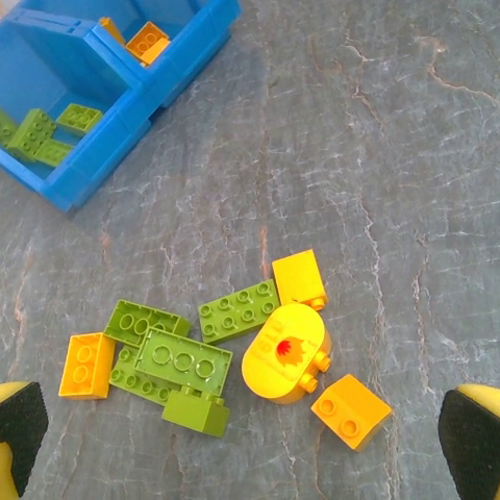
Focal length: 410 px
Would a gripper moving from the orange brick at (x=348, y=406) to the lime green brick at (x=204, y=414) need to go rightward in the frame?
a. yes
b. no
Answer:
b. no
If the image were rotated a full 360 degrees, which side would the orange brick at (x=348, y=406) be on, left or right?
a. right
b. left
Answer:
a. right
